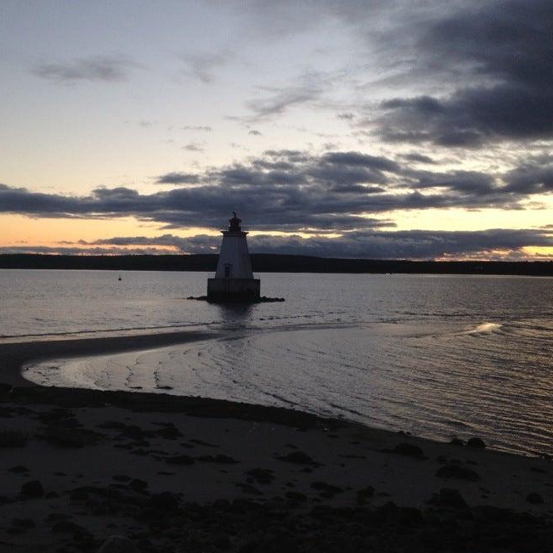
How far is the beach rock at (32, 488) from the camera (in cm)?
853.9
